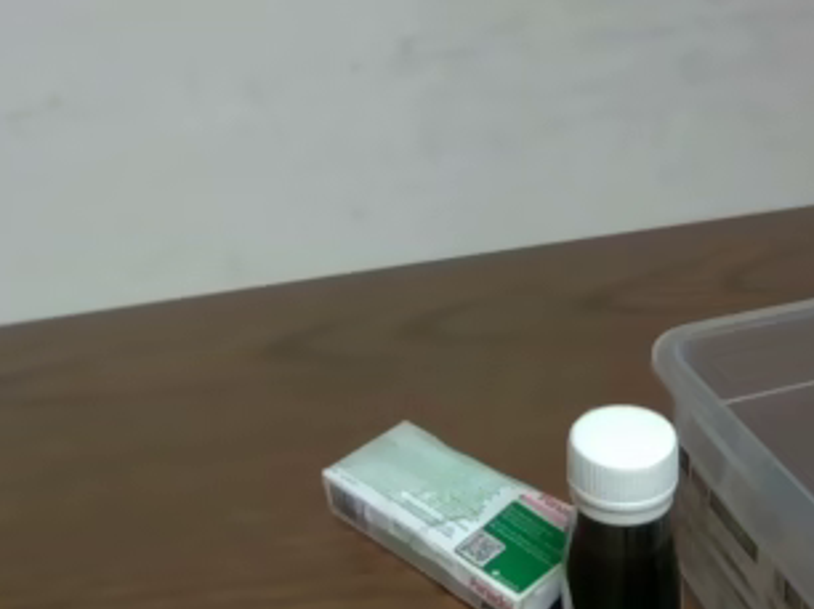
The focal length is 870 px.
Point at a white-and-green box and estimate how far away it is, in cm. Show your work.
Location: (450, 519)
Edges: (419, 568), (489, 467)
Size in the image = sqrt((489 - 419)^2 + (568 - 467)^2) = 123 px
Actual size: about 4.9 cm
Distance from the camera = focal length * actual size / size in the image = 870 * 4.9 / 123 = 34.7 cm
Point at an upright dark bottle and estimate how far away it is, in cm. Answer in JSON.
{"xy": [623, 597], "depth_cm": 24.0}
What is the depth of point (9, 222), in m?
0.572
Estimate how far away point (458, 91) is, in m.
0.570
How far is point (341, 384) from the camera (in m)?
0.492
